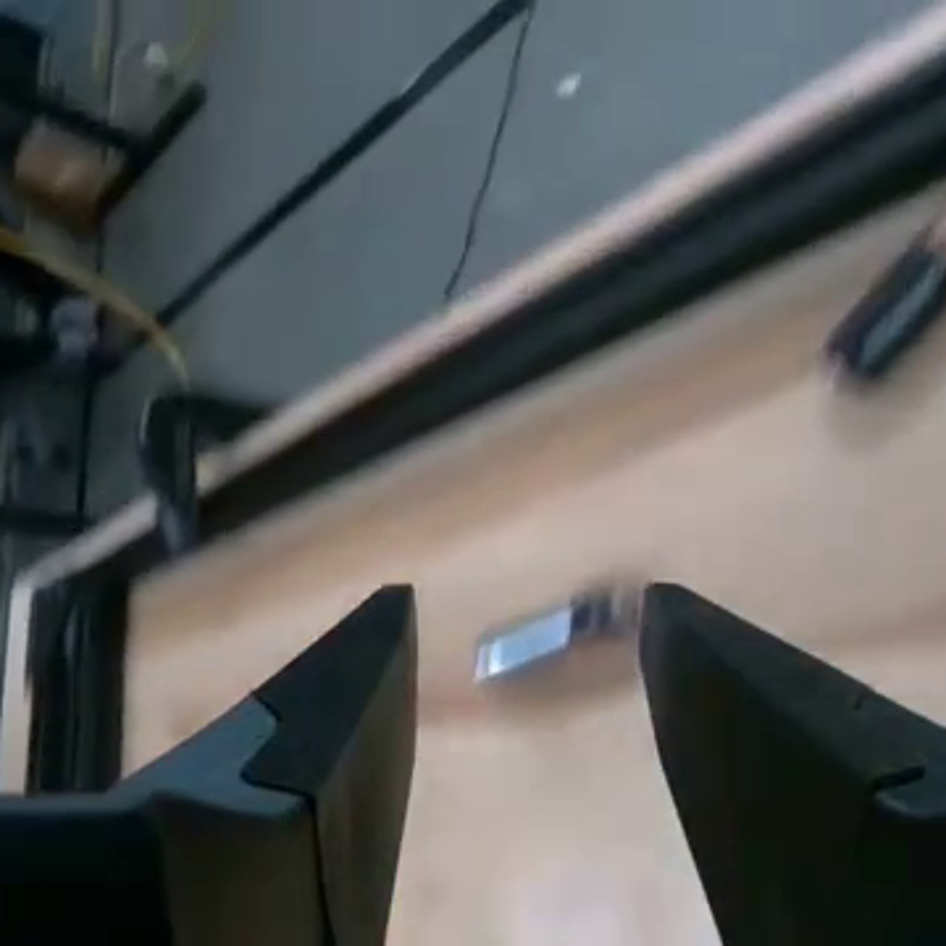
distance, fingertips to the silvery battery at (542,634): 13 centimeters
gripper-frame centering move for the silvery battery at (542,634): 1 centimeter right and 7 centimeters down
